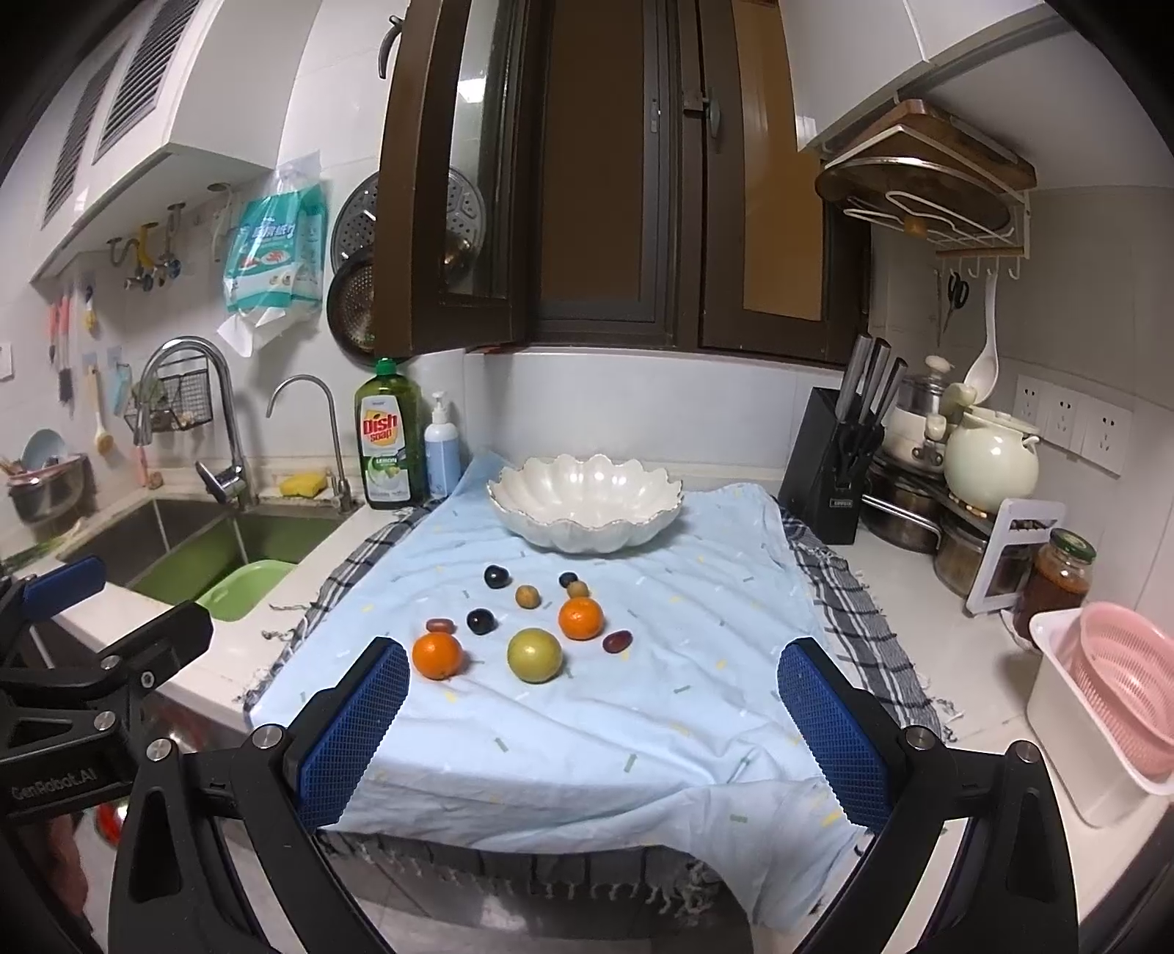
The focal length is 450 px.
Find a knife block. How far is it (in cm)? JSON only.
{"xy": [829, 467], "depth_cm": 61.4}
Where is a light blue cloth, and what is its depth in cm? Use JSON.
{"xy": [588, 734], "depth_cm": 31.9}
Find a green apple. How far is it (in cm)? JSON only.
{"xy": [534, 654], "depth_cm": 37.1}
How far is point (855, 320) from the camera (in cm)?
74.8
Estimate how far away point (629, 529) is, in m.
0.554
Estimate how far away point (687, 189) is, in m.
0.671
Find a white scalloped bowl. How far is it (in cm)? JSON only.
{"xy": [585, 500], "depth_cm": 75.8}
